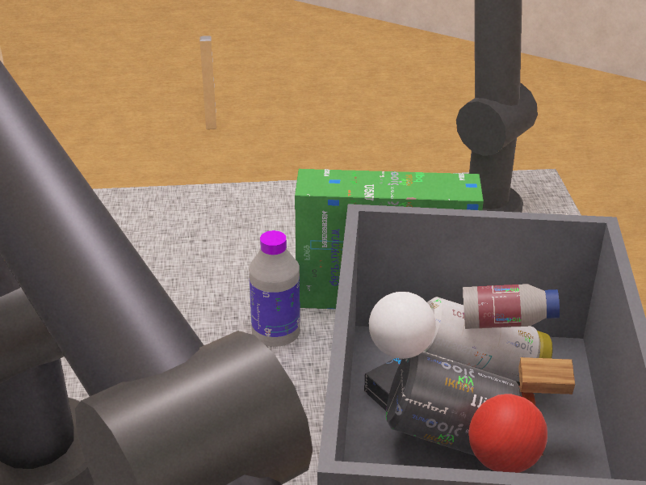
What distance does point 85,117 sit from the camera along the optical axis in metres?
3.33

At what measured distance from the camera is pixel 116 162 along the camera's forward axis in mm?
3084

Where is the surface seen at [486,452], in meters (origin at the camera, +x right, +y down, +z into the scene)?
(0.151, 0.193, 0.918)

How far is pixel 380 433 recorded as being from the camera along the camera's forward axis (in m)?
1.07

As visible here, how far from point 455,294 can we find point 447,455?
0.690 feet

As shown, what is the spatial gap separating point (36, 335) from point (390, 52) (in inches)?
119.10

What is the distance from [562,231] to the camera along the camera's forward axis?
111.1 cm

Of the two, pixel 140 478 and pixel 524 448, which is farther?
pixel 524 448

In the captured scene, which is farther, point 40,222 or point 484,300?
point 484,300

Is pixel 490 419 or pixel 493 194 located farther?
pixel 493 194

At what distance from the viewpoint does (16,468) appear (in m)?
0.98

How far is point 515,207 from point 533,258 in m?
0.25

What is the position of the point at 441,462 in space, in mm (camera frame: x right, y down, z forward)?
(123, 228, 1033)

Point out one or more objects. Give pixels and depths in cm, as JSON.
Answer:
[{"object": "jar", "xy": [442, 398], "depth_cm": 97.6}, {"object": "bottle", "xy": [274, 292], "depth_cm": 113.9}]

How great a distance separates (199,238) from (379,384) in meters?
0.40

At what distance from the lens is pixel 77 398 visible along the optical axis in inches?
43.82

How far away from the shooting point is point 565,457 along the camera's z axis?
1.04 meters

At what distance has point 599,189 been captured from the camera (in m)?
2.97
